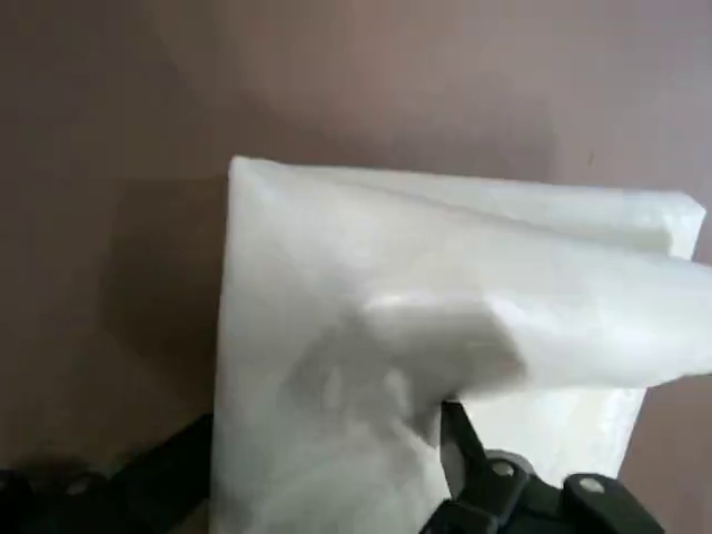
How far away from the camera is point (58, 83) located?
0.341 feet

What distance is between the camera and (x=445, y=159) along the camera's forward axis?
182 mm

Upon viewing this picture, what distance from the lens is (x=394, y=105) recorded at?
163mm

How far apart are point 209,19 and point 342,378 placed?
0.361ft

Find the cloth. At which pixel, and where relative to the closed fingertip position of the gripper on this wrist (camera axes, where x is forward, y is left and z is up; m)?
[445,289], offset (-0.030, -0.034, 0.046)

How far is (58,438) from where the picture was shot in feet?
0.370

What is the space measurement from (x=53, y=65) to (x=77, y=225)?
3.8 cm

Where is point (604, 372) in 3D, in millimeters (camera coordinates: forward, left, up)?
(156, -90, -36)

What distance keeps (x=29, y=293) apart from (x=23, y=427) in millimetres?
34

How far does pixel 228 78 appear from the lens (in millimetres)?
127

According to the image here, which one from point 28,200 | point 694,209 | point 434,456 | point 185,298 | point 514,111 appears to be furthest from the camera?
point 514,111

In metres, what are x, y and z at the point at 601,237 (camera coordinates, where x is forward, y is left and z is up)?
(0.157, -0.089, 0.013)

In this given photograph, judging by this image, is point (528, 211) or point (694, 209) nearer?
point (528, 211)

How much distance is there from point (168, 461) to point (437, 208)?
3.97 inches

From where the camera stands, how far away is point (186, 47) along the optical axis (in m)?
0.119

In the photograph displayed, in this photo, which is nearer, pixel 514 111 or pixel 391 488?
pixel 391 488

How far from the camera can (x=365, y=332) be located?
0.124m

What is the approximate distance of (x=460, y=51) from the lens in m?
0.179
